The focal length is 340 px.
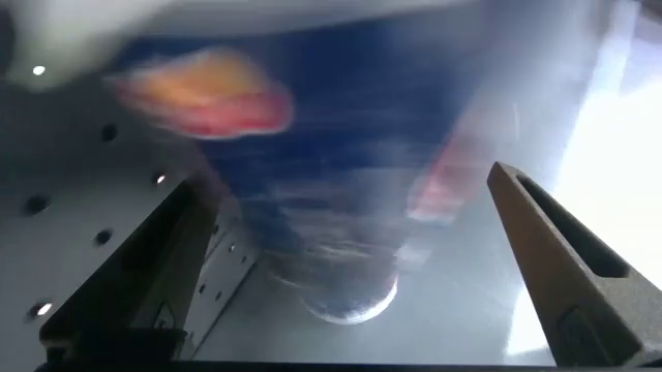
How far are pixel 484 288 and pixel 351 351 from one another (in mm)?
87

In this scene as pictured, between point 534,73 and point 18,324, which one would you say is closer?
point 18,324

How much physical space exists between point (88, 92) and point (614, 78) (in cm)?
36.5

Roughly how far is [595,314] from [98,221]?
13.6 centimetres

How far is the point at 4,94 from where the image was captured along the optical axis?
0.250 ft

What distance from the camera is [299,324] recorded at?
7.68 inches

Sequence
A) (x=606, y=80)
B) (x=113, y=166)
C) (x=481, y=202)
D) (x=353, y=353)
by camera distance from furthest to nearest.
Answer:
(x=606, y=80) > (x=481, y=202) > (x=353, y=353) > (x=113, y=166)

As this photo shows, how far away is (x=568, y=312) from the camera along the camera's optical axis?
0.273ft

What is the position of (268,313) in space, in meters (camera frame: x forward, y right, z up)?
(0.198, -0.037, -0.073)

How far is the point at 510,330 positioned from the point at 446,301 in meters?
0.037

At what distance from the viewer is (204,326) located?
0.186 m

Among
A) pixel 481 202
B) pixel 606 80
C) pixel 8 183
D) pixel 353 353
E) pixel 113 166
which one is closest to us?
pixel 8 183

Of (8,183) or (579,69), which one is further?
(579,69)

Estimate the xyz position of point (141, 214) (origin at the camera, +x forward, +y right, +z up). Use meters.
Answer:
(0.119, -0.067, -0.009)

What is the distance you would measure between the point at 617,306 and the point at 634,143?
0.250 m

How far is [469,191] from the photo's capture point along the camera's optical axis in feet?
0.762

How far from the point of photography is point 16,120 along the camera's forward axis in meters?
0.079

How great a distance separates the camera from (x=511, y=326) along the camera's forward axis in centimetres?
19.0

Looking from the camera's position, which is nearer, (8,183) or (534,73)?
(8,183)

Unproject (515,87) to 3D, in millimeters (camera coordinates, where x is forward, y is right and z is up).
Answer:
(279, 153, 85)

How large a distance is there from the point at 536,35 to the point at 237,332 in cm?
34.9

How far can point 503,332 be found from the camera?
18.9 cm

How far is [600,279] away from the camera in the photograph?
0.077 m
